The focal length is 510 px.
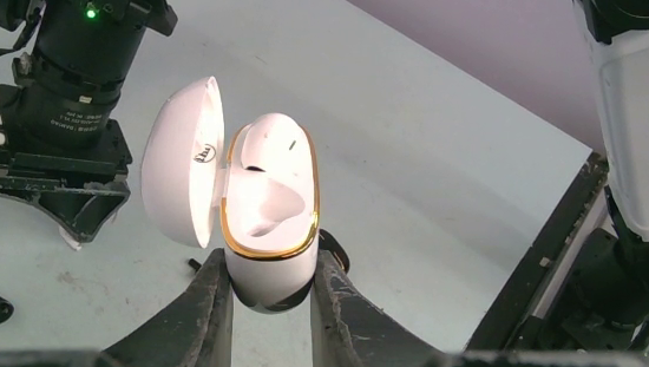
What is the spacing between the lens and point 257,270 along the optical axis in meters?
0.112

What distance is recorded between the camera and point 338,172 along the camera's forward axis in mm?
542

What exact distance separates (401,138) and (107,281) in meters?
0.369

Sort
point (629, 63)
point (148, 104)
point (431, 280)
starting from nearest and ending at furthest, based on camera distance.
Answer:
point (629, 63) < point (431, 280) < point (148, 104)

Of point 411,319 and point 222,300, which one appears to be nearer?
point 222,300

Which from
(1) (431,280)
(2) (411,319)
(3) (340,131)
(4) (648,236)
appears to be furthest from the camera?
(3) (340,131)

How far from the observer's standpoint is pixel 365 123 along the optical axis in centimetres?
61.5

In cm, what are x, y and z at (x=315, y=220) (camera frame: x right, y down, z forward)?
(-0.2, 0.9, 11.8)

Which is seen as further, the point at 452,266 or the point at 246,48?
the point at 246,48

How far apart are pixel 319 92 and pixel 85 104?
36.1cm

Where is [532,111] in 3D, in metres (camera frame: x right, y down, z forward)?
(0.310, -0.107, 0.786)

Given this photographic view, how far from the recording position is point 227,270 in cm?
12.3

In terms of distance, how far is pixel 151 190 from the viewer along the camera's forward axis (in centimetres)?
10.6

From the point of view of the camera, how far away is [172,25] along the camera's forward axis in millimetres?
298

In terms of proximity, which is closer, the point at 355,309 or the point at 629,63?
the point at 355,309

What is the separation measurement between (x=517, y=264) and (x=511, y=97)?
353 millimetres

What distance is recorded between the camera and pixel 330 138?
1.894 ft

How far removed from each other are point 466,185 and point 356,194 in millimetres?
138

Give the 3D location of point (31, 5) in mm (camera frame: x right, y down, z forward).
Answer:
(-166, -101, 276)

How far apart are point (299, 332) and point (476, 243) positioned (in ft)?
0.723

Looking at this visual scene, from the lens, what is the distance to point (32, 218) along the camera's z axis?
0.405 meters

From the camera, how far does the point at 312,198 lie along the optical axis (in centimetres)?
12.0

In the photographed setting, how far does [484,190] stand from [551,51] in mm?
275
